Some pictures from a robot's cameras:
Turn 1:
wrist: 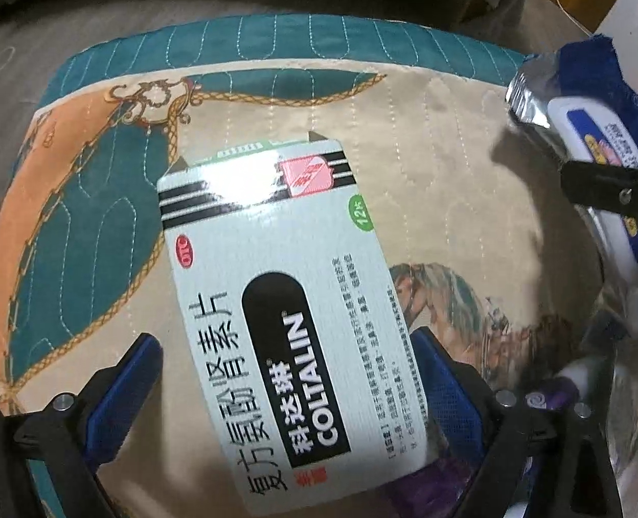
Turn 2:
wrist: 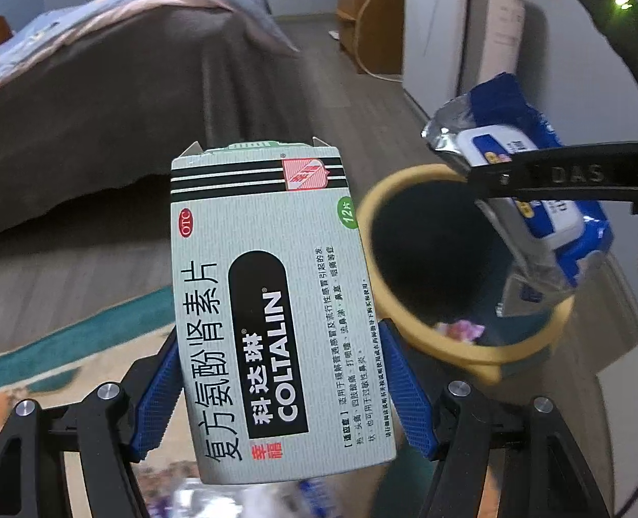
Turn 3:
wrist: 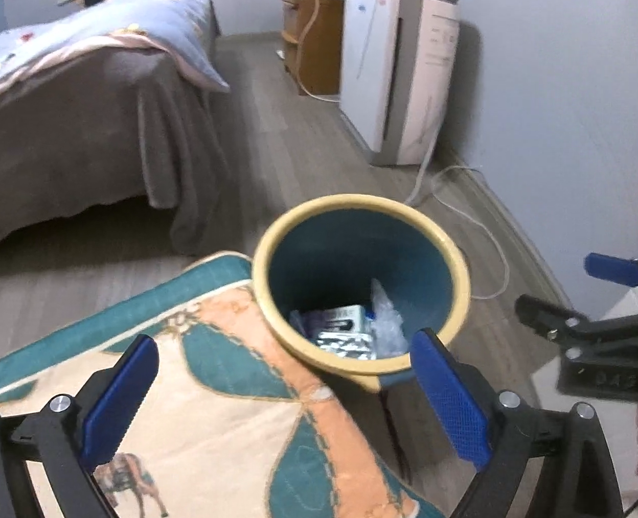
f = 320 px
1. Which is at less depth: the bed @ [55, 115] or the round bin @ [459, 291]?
The round bin.
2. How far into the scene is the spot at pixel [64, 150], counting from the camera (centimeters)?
46.7 centimeters.
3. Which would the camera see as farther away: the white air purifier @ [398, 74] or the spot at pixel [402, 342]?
The white air purifier @ [398, 74].
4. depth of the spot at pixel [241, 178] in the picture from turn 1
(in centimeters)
10.4 centimeters.
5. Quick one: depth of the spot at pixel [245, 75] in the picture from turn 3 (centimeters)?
157.4 centimeters.
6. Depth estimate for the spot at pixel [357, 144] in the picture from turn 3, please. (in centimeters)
105.8 centimeters.
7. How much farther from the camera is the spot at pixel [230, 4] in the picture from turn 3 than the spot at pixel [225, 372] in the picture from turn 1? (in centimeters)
197.7 centimeters.
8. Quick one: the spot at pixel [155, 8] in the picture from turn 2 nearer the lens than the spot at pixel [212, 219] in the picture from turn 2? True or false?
False.
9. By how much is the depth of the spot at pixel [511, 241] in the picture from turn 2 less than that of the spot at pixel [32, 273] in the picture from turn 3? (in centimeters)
44.8 centimeters.
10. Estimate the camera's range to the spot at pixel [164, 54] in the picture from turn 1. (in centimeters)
12.6 centimeters.
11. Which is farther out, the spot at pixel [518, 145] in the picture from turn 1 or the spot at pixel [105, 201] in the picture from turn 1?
The spot at pixel [518, 145] in the picture from turn 1.
